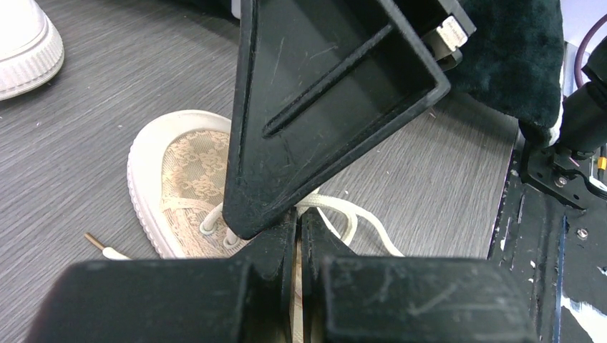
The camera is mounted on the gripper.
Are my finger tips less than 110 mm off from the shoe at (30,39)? No
